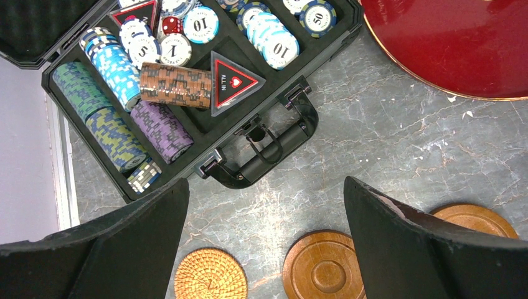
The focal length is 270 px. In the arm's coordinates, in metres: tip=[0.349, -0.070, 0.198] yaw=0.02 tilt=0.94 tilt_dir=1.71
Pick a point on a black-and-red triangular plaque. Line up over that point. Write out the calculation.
Black-and-red triangular plaque: pixel (237, 82)
Where the gripper would land: (290, 172)
Gap right in the image ~ -0.051 m
Gap up in the image ~ 0.098 m
Image right, in the arm's axes = (cos(yaw), sin(yaw)) = (cos(0.02), sin(0.02)) = (1.000, 0.020)
Image up, in the arm's axes = (-sin(yaw), cos(yaw)) = (-0.020, 1.000)
Move = gap right * image right + gap up * image up = -0.051 * (1.000, 0.020) + 0.098 * (-0.020, 1.000) = (-0.053, 0.097) m
Target = tip + move = (0.349, -0.070) + (-0.053, 0.097) = (0.296, 0.027) m
Length of the move = sqrt((-0.053)**2 + 0.097**2) = 0.111 m
Lined up to begin with (within 0.02 m)? 0.111 >= 0.02, so no
